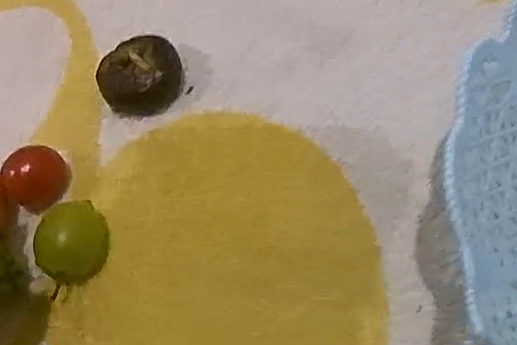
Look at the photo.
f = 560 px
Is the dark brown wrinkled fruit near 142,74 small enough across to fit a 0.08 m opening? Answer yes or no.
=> yes
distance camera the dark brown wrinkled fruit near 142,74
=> about 0.227 m
